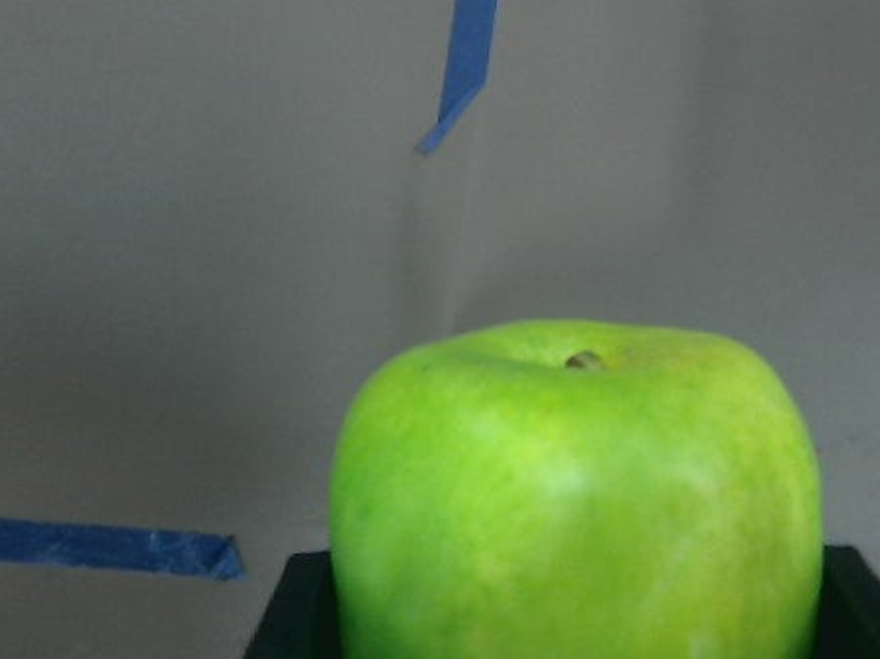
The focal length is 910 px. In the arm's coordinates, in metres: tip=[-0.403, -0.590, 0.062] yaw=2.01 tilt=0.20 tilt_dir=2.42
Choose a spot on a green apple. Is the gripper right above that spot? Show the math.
Green apple: pixel (575, 515)
Going straight down, the gripper lands at: (568, 581)
Offset right in the image ≈ -0.007 m
Offset up in the image ≈ 0.021 m
Image right, in the arm's axes = (cos(yaw), sin(yaw)) = (cos(2.01), sin(2.01)) = (-0.425, 0.905)
Image up, in the arm's axes = (-sin(yaw), cos(yaw)) = (-0.905, -0.425)
Move = offset right × image right + offset up × image up = -0.007 × (-0.425, 0.905) + 0.021 × (-0.905, -0.425) = (-0.016, -0.015) m
Target = tip + move = (-0.403, -0.590) + (-0.016, -0.015) = (-0.419, -0.605) m
Length of the move = √((-0.016)² + (-0.015)²) = 0.022 m
Lined up (within 0.02 m)? 0.022 ≥ 0.02, so no
